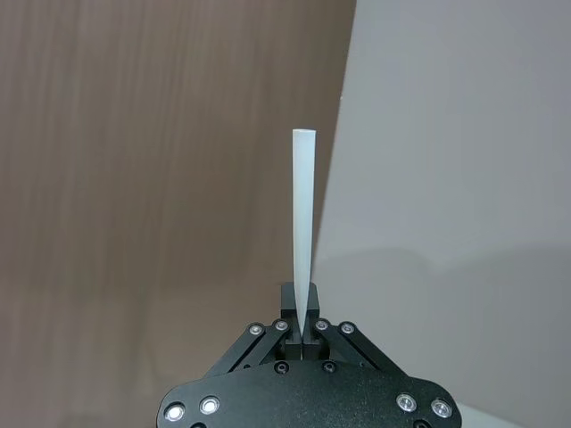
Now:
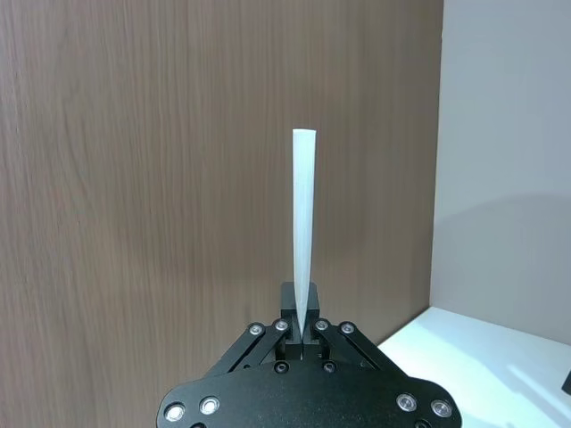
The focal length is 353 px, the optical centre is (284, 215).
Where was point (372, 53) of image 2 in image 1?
[263, 89]
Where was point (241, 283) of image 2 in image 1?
[67, 290]
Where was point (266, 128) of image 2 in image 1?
[135, 126]
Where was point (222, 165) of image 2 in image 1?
[71, 151]
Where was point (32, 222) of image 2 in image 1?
out of view
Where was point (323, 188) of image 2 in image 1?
[189, 204]
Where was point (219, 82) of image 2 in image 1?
[87, 60]
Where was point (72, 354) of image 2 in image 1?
out of view
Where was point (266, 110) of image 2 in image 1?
[139, 107]
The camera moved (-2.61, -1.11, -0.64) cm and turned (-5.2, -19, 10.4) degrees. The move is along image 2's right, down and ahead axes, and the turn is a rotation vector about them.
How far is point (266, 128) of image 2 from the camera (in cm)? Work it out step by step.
Same point in image 1: (135, 126)
Lens distortion: small
With the camera's turn undone = (135, 126) rotated by (5.2, 19, -10.4) degrees = (242, 117)
Parallax in x = 242 - 266 = -24 px
Pixels from centre = 242 - 284 = -42 px
Depth = (focal length * move right - pixels from centre * move ahead) / parallax = (353 * (-2.61) - (-42) * (-0.64)) / (-24) = (-921.33 - 26.88) / (-24) = -948.21 / (-24) = 39.5 cm
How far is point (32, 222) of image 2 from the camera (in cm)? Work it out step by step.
Same point in image 1: out of view, so can't triangulate
Estimated depth: about 24.7 cm
